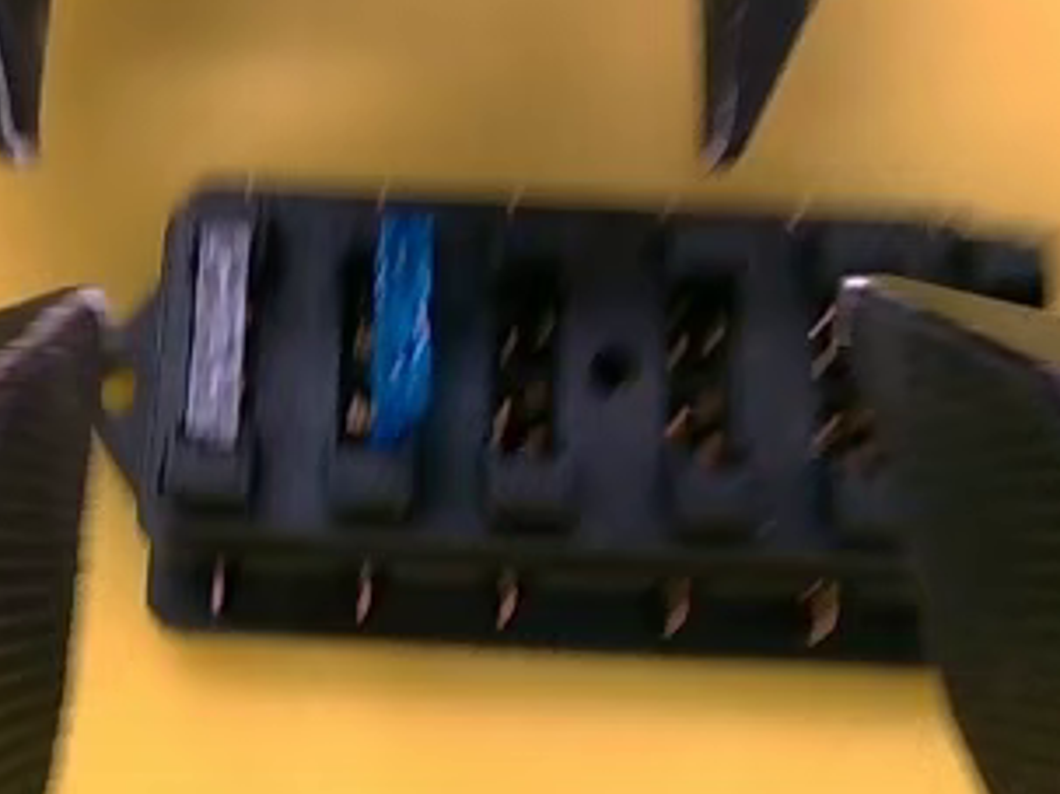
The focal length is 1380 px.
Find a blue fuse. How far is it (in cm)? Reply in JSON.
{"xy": [407, 232], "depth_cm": 13.3}
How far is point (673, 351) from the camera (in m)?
0.13
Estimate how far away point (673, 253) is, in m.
0.13
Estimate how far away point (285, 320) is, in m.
0.13
